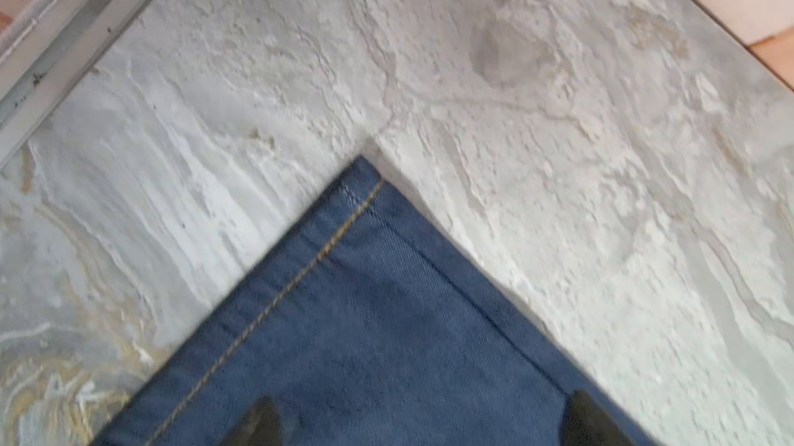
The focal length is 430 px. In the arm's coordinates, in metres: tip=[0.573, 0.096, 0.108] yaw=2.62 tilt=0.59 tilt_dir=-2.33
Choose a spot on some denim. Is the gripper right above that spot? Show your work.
Denim: pixel (416, 385)
Going straight down, the gripper lands at: (381, 322)
Offset right in the picture ≈ 0.015 m
Offset up in the picture ≈ -0.025 m
Picture right, in the arm's axes = (cos(yaw), sin(yaw)) = (cos(2.62), sin(2.62)) = (-0.867, 0.498)
Picture up, in the arm's axes = (-sin(yaw), cos(yaw)) = (-0.498, -0.867)
Move = offset right · picture right + offset up · picture up = 0.015 · (-0.867, 0.498) + (-0.025) · (-0.498, -0.867) = (-0.001, 0.029) m
Target = tip + move = (0.573, 0.096) + (-0.001, 0.029) = (0.572, 0.125) m
Distance to move = √((-0.001)² + 0.029²) = 0.029 m
Lined up (within 0.02 m)? 0.029 ≥ 0.02, so no
